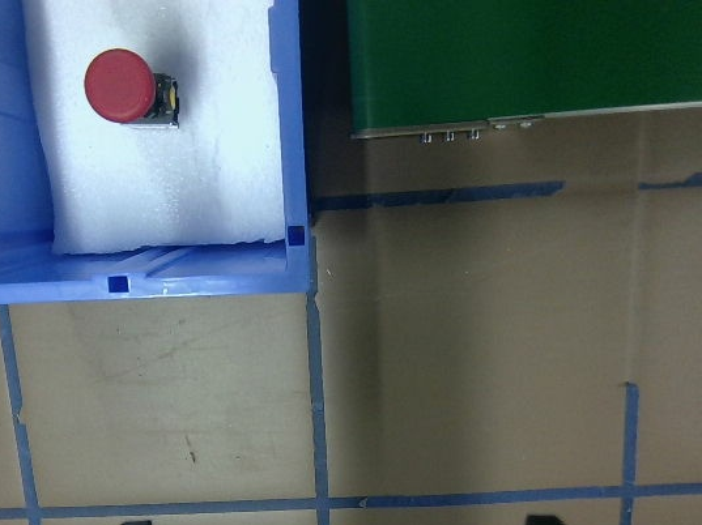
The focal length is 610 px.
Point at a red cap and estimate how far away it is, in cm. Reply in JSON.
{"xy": [119, 84], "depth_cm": 32.7}
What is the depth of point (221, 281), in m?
0.316
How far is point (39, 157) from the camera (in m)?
0.418
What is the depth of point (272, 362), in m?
0.469
